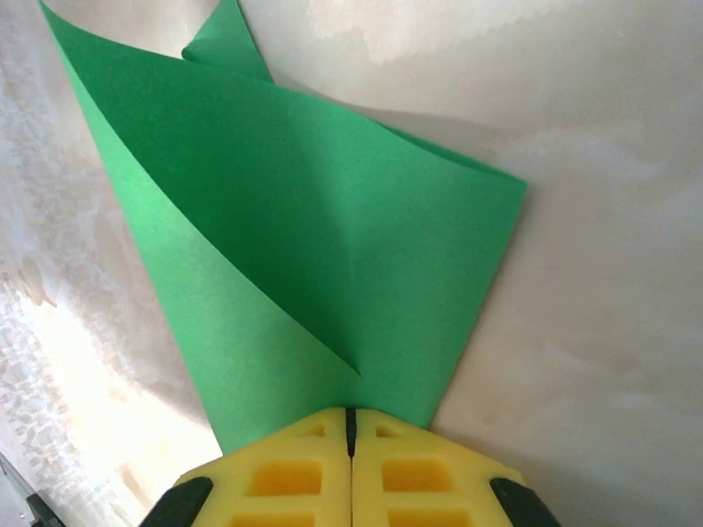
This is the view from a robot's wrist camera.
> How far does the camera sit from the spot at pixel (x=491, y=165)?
It's roughly 2.3 inches from the lens.
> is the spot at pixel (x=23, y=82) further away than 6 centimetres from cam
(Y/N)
Y
